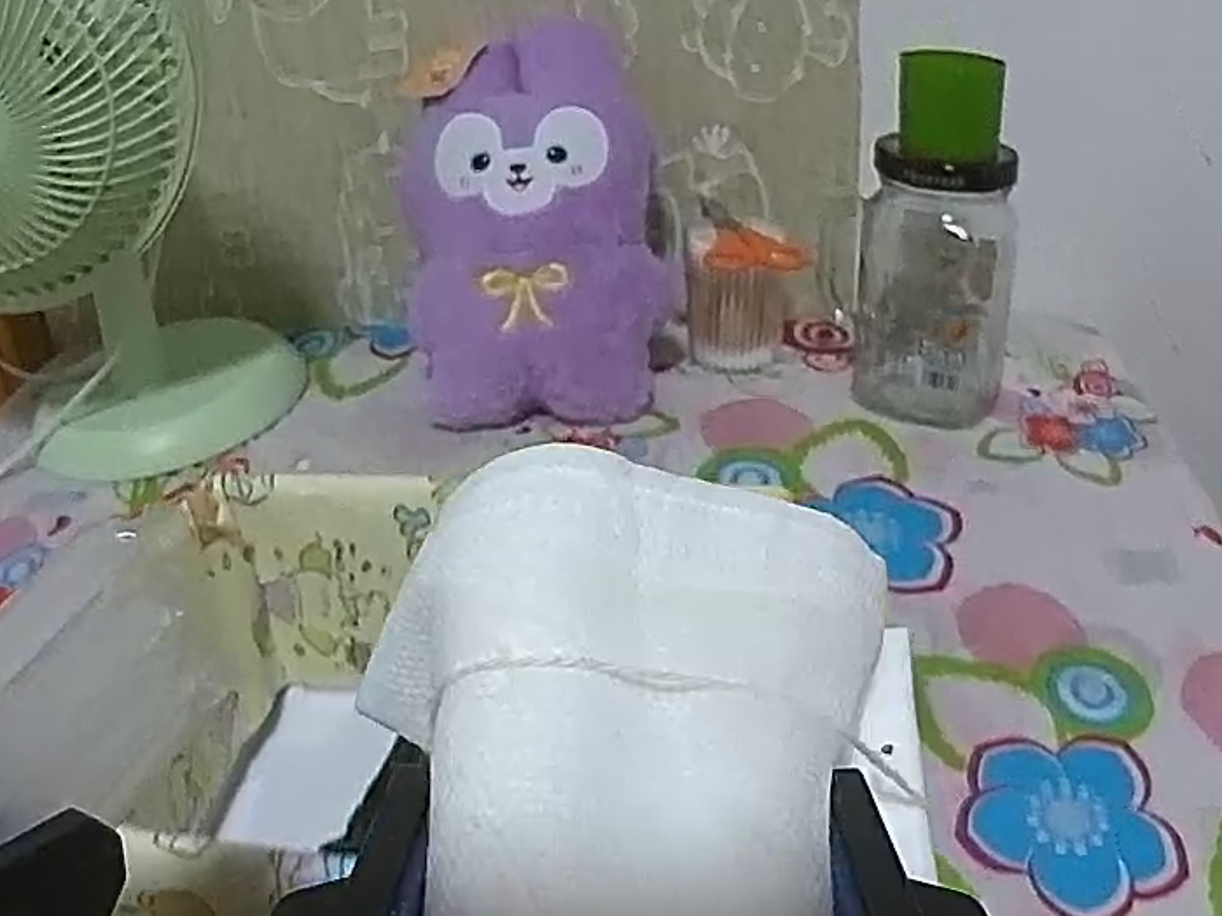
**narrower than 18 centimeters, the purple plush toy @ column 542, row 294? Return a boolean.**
true

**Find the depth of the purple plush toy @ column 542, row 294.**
52.6 centimeters

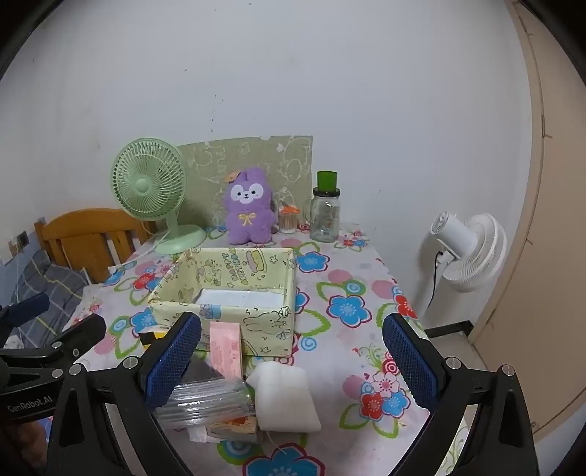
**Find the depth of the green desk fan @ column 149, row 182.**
43.3 centimeters

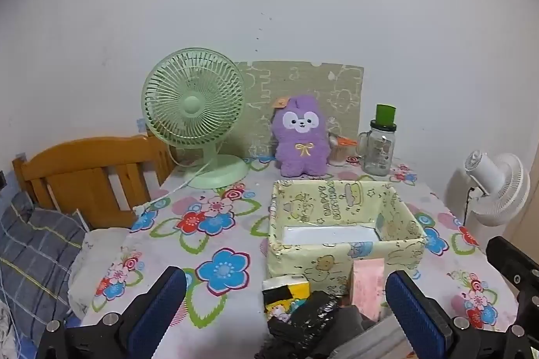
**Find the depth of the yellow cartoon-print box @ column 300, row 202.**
38.9 centimeters

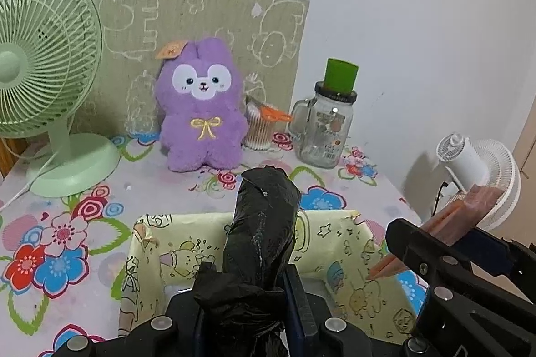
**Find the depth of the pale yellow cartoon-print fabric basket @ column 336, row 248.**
26.1 centimeters

